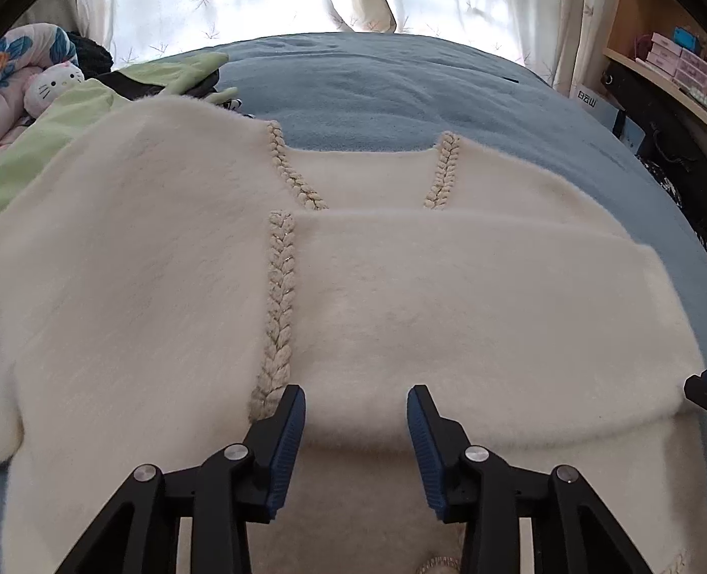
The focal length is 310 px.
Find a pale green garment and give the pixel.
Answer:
[43, 144]

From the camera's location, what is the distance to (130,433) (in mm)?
104

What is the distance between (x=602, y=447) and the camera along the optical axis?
0.388ft

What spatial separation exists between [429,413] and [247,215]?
160 mm

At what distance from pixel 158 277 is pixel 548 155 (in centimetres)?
44.8

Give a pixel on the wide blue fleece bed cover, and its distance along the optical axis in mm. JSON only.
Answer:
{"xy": [405, 93], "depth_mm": 391}

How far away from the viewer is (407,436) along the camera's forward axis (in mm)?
121

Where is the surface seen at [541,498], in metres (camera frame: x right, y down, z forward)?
(0.051, 0.055, 0.058)

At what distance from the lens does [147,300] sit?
13.8 centimetres

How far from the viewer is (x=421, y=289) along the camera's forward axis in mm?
169

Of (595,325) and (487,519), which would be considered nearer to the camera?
(487,519)

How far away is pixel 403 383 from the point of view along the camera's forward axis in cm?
13.7

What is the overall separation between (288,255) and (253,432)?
0.113 metres

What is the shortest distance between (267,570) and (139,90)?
432 mm

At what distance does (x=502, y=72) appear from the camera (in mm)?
597

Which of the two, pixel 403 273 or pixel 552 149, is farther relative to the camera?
pixel 552 149

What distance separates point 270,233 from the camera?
18.8cm

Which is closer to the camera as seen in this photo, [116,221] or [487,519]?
[487,519]

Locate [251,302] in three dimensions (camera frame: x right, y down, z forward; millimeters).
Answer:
(-53, 7, 158)
